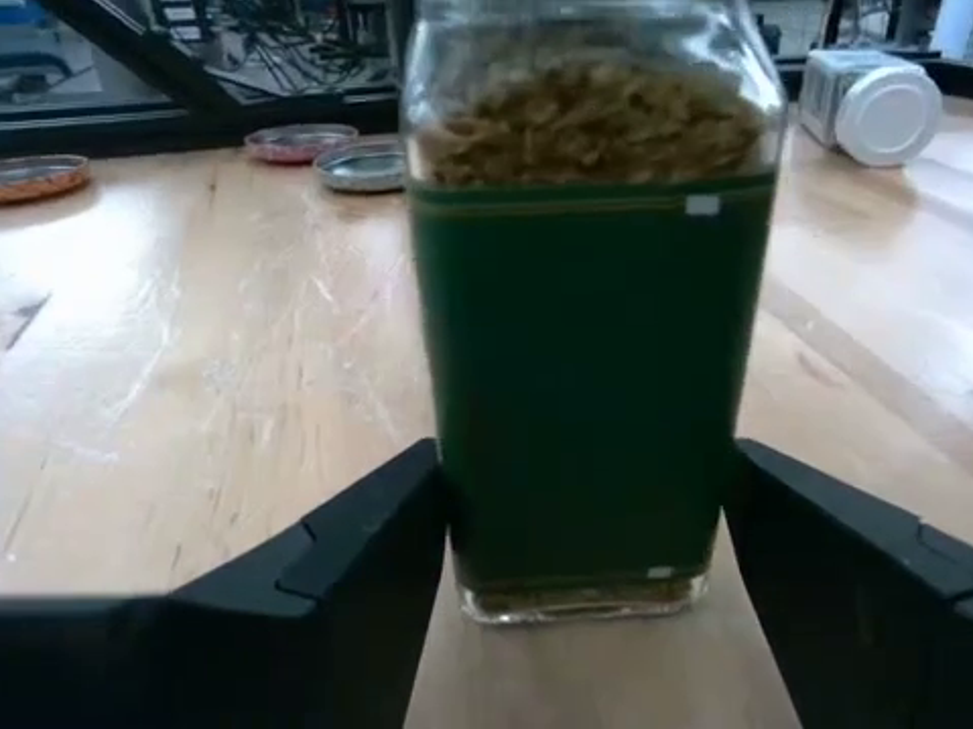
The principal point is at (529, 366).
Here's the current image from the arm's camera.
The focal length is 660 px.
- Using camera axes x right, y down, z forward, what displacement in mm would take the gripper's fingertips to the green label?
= (-3, -27, -32)
